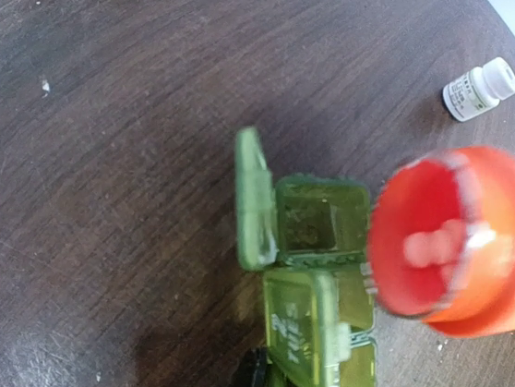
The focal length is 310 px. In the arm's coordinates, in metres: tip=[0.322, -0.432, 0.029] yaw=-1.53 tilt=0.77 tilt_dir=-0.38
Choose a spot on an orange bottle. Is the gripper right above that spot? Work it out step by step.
Orange bottle: pixel (503, 288)
Going straight down, the gripper lands at: (278, 363)
Gap right in the image: about 0.031 m
Gap up in the image: about 0.023 m
Image right, in the arm's axes = (cos(yaw), sin(yaw)) = (cos(-1.53), sin(-1.53)) = (0.041, -0.999)
Image up, in the arm's axes = (-sin(yaw), cos(yaw)) = (0.999, 0.041)
Move = gap right * image right + gap up * image up = 0.031 * (0.041, -0.999) + 0.023 * (0.999, 0.041) = (0.024, -0.030) m
Goal = tip + move = (0.322, -0.432) + (0.024, -0.030) = (0.346, -0.462) m
Distance to move = sqrt(0.024^2 + (-0.030)^2) = 0.038 m
Lined up (within 0.02 m)? 0.038 >= 0.02, so no
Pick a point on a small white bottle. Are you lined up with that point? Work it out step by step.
Small white bottle: pixel (473, 94)
Going straight down, the gripper lands at: (278, 363)
Gap right in the image: about 0.132 m
Gap up in the image: about 0.138 m
Image right, in the arm's axes = (cos(yaw), sin(yaw)) = (cos(-1.53), sin(-1.53)) = (0.041, -0.999)
Image up, in the arm's axes = (-sin(yaw), cos(yaw)) = (0.999, 0.041)
Move = gap right * image right + gap up * image up = 0.132 * (0.041, -0.999) + 0.138 * (0.999, 0.041) = (0.143, -0.126) m
Goal = tip + move = (0.322, -0.432) + (0.143, -0.126) = (0.465, -0.558) m
Distance to move = sqrt(0.143^2 + (-0.126)^2) = 0.191 m
Lined up (within 0.02 m)? 0.191 >= 0.02, so no
